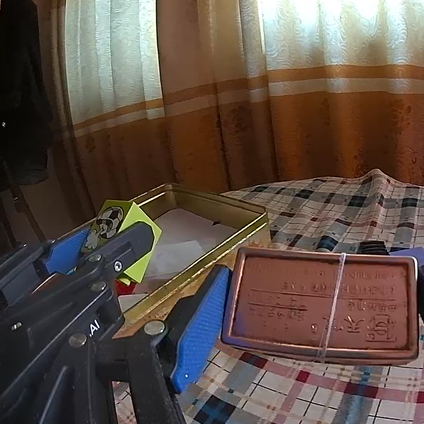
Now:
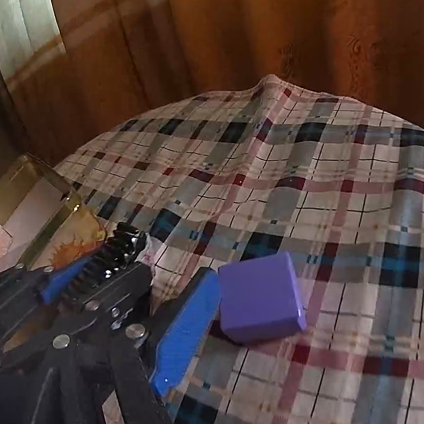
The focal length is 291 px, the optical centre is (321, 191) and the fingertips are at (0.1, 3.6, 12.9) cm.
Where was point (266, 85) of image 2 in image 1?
[374, 175]
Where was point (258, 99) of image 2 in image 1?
[368, 183]
